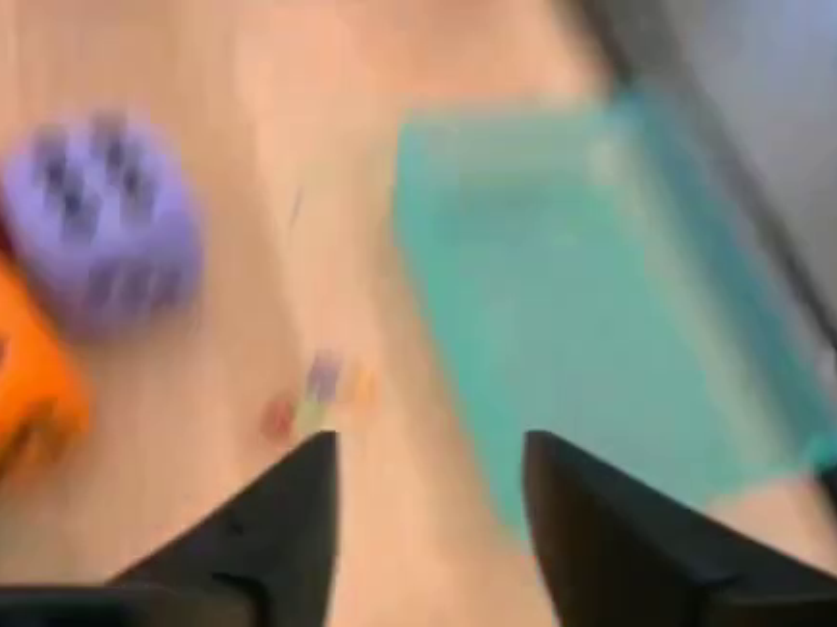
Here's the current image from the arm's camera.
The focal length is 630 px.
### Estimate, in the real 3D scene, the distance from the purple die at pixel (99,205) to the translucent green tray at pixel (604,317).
311 mm

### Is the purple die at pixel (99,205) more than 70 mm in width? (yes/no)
yes

